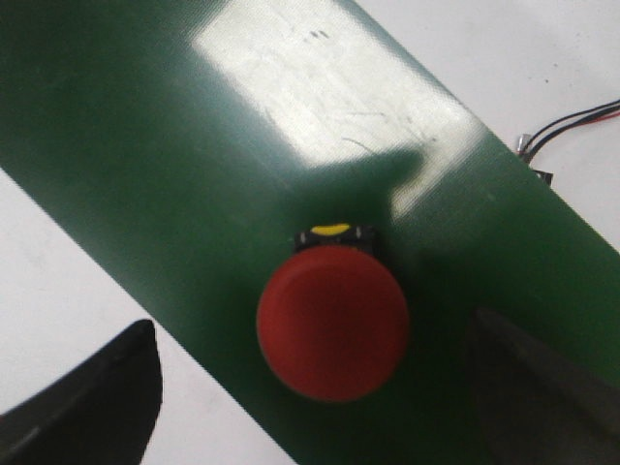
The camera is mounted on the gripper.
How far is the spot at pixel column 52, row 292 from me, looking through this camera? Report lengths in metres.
0.277 metres.
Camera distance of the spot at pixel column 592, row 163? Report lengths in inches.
9.6 inches.
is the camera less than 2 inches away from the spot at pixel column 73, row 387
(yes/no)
No.
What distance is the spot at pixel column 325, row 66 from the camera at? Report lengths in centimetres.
18.4 centimetres.
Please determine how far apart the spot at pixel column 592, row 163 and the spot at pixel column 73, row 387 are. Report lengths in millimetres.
251 millimetres.
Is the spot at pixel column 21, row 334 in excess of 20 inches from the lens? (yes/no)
No.
